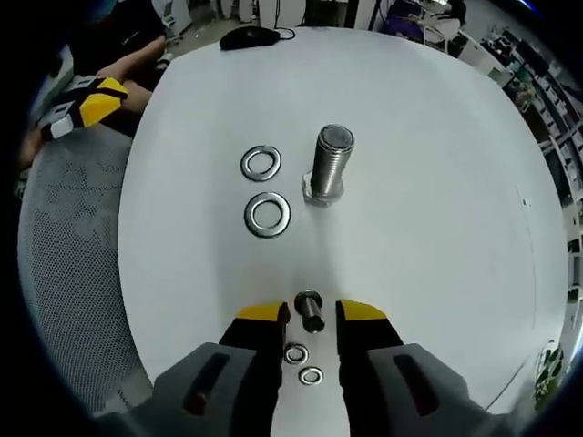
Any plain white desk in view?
Yes
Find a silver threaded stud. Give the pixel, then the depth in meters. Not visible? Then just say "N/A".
(328,173), 0.112 m
